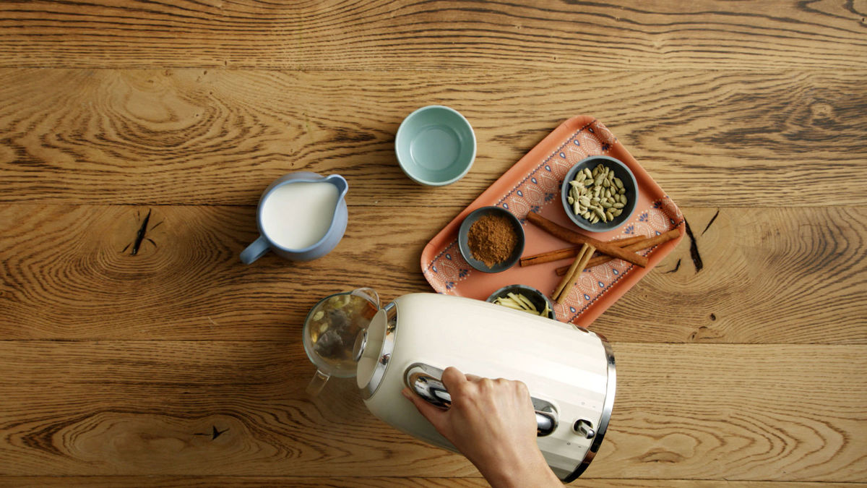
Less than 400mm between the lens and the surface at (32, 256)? no
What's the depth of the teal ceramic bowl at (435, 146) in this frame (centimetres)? 74.8cm
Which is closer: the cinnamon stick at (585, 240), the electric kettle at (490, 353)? the electric kettle
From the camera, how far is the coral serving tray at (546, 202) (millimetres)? 742mm
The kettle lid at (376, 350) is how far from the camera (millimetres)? 542mm
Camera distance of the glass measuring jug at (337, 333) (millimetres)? 682mm
